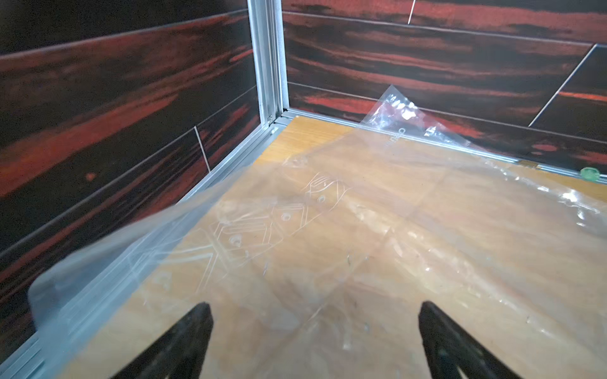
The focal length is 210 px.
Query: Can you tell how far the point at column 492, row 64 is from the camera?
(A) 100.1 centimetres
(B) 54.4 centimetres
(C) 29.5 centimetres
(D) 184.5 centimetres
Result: C
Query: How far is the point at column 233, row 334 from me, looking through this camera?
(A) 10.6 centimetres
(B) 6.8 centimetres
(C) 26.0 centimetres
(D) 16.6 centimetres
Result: D
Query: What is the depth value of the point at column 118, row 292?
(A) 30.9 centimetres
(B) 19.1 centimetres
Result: B
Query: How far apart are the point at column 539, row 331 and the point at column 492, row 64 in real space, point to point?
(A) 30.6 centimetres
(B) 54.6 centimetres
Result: A
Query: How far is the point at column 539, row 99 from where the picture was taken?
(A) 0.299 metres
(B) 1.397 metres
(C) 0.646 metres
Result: A
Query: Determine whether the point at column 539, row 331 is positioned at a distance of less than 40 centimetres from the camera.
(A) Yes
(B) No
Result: A
